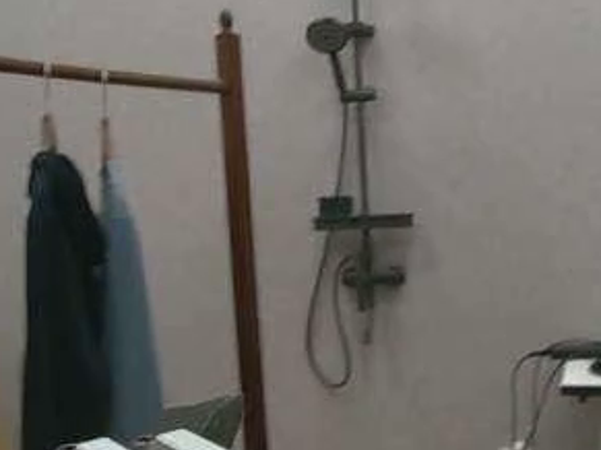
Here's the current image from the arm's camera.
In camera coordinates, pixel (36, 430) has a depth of 108.1 centimeters.
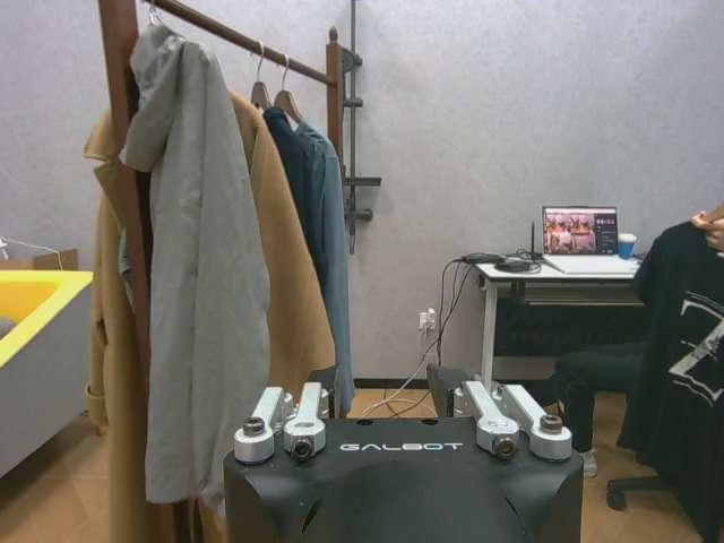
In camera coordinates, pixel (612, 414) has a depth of 210.8 centimeters.
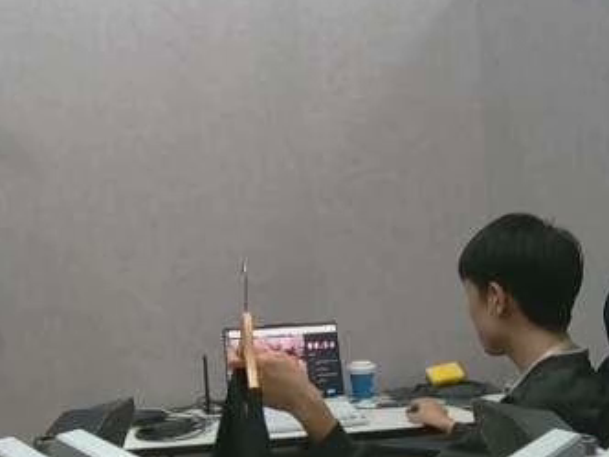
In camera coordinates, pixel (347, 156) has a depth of 240.8 centimeters.
